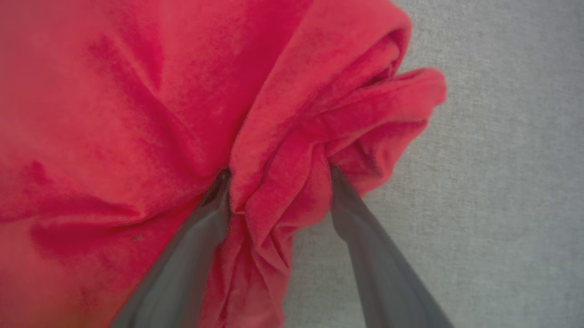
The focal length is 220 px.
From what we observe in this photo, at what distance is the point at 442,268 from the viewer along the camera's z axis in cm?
10.1

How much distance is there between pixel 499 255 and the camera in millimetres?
102

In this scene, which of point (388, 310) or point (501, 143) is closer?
point (388, 310)

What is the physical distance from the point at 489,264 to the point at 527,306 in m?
0.035

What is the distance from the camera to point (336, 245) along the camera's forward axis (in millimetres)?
98

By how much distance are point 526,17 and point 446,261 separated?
0.126 metres

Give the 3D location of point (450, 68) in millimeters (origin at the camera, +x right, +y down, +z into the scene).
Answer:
(72, -40, 99)

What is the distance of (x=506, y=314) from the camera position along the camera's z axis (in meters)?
0.103

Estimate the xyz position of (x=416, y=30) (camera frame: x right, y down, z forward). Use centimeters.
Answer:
(5.7, -5.7, 9.9)

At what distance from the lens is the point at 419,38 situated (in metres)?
0.099

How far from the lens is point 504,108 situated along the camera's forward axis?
10.1cm

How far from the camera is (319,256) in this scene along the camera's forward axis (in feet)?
0.322

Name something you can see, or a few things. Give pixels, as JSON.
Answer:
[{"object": "garment", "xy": [136, 113]}]

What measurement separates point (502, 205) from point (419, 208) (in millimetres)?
42

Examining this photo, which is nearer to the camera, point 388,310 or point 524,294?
point 388,310

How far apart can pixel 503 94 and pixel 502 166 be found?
3.3 centimetres

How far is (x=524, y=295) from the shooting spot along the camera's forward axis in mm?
103
